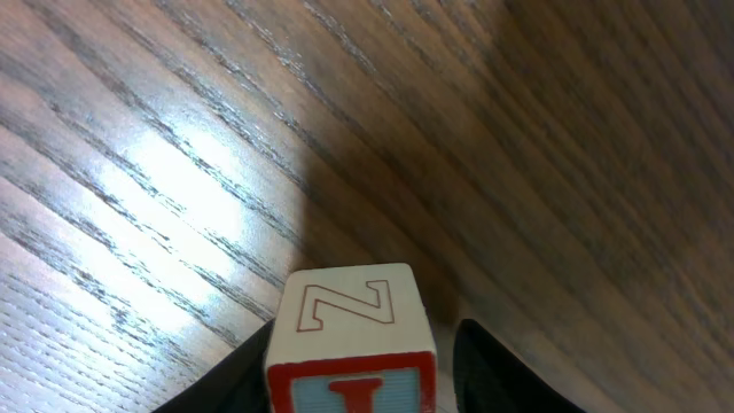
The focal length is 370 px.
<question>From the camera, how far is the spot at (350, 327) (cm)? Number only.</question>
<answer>6.9</answer>
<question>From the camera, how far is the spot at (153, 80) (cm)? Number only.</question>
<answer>7.4</answer>
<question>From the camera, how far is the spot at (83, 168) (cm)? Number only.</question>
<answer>7.9</answer>
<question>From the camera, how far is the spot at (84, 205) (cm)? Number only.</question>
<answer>8.2</answer>
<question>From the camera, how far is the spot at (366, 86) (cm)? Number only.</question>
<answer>7.7</answer>
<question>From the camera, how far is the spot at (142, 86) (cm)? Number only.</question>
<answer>7.4</answer>
